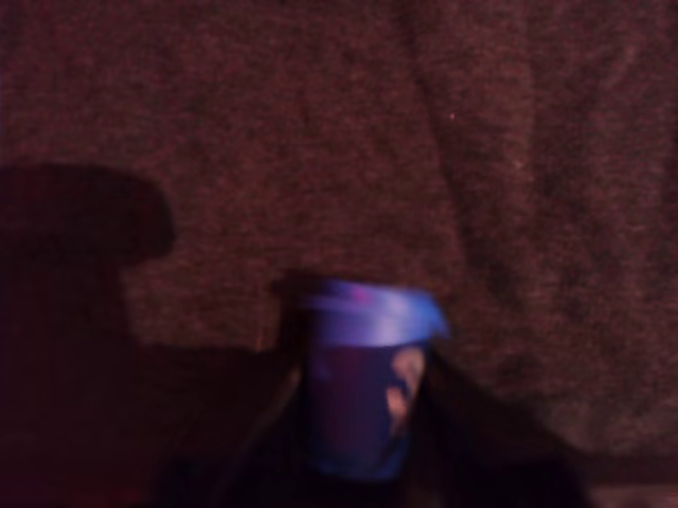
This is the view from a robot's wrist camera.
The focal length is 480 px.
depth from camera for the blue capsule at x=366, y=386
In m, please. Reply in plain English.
The camera depth at the blue capsule at x=366, y=386 is 0.106 m.
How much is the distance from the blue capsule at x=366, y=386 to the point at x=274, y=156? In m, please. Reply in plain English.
The segment joining the blue capsule at x=366, y=386 and the point at x=274, y=156 has a length of 0.074 m.
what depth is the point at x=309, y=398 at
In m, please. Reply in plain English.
From where the picture was taken, the point at x=309, y=398 is about 0.111 m away.
